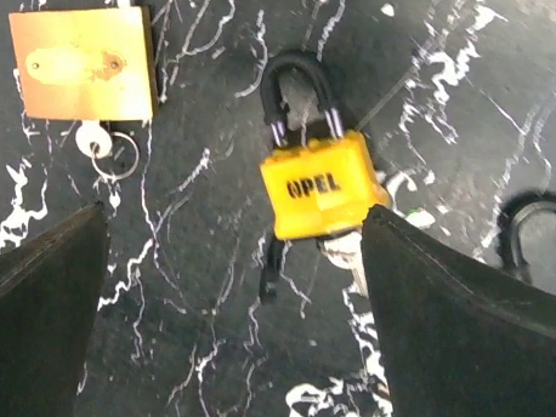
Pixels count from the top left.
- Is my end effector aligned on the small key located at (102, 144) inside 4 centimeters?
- No.
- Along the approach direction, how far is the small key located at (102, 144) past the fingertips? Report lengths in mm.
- Roughly 82 millimeters.
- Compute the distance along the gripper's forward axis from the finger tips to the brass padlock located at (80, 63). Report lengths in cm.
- Roughly 9.8 centimeters.
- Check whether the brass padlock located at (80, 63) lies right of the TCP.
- No.
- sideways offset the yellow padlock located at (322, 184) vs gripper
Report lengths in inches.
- Right: 1.7 inches.
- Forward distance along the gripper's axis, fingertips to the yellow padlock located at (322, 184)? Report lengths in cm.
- Roughly 4.4 centimeters.
